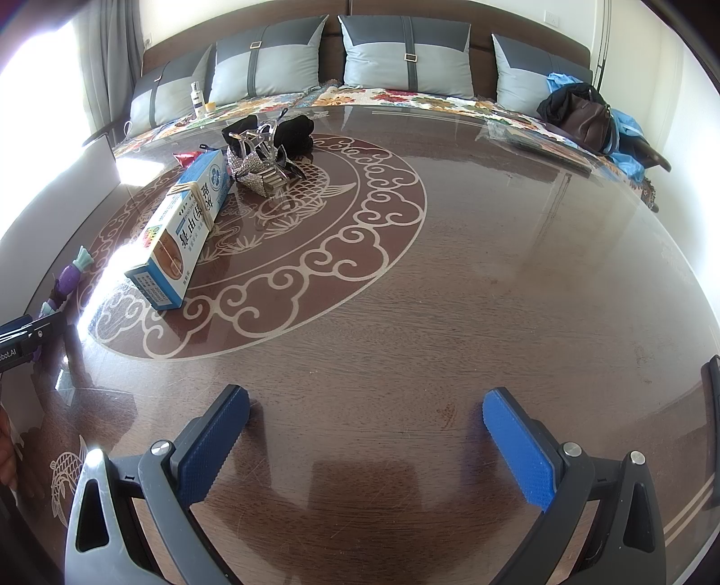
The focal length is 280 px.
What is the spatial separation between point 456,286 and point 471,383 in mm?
58

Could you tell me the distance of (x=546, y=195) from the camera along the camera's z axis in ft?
0.755

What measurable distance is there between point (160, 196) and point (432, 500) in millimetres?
363

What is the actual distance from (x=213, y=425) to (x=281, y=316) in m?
0.071

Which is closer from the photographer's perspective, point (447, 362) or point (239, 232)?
point (447, 362)

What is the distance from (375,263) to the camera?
0.532 ft

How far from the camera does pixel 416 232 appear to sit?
0.590ft

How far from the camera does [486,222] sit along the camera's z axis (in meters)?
0.191

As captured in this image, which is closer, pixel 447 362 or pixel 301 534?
pixel 301 534

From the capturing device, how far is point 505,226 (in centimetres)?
19.0

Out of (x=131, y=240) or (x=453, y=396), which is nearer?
(x=453, y=396)

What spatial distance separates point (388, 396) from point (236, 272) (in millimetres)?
117

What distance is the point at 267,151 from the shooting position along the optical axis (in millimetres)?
203

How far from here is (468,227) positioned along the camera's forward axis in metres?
0.186

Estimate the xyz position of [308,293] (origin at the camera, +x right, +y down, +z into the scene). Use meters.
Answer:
(-0.031, -0.008, 0.149)

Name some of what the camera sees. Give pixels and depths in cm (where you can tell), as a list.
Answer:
- box [184,229]: 14.5 cm
- glittery clip [256,173]: 20.2 cm
- wand [67,279]

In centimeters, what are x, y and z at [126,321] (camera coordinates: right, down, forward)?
(-16.2, 0.8, 13.6)

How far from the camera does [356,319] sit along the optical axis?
0.139m
